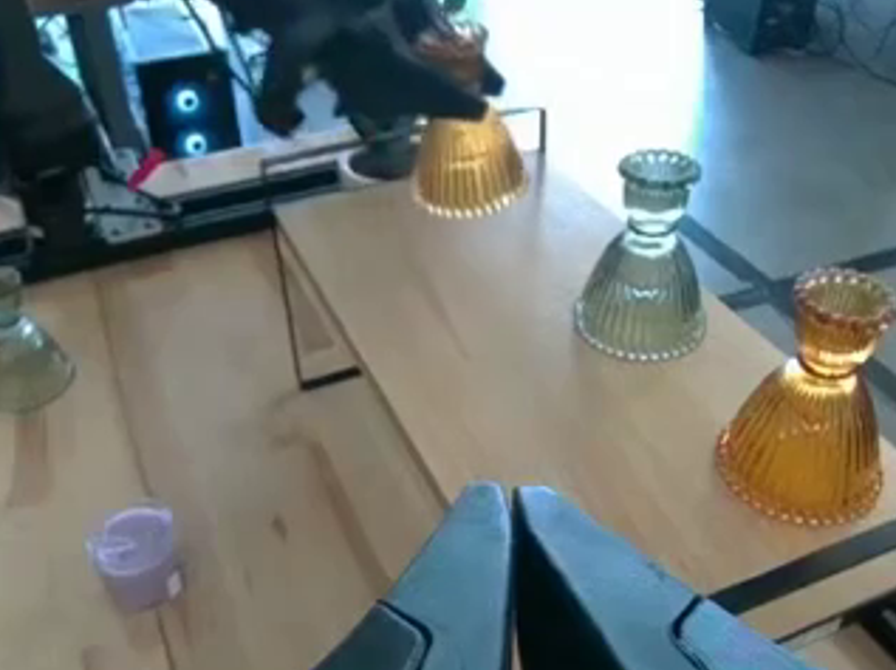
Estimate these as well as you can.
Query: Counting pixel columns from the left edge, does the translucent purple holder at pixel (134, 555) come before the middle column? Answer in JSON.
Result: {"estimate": "yes"}
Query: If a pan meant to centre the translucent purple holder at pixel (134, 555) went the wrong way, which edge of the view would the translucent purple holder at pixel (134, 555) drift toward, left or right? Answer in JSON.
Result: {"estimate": "left"}
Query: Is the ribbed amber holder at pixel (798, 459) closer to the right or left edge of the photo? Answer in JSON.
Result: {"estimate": "right"}
